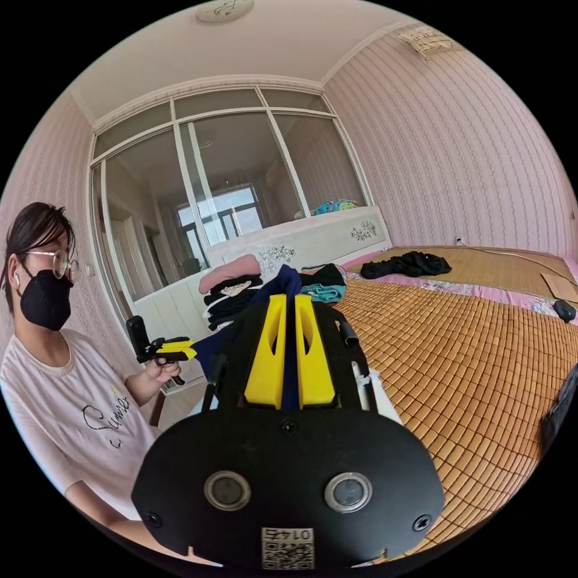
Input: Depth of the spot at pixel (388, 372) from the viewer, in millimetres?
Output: 384 mm
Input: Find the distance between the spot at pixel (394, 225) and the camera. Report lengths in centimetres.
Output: 163.3 cm
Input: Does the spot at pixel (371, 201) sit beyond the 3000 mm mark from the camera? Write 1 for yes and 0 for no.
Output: 0
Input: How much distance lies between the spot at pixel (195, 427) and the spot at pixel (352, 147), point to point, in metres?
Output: 2.455 m
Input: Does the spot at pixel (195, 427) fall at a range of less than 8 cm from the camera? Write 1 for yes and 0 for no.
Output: 1
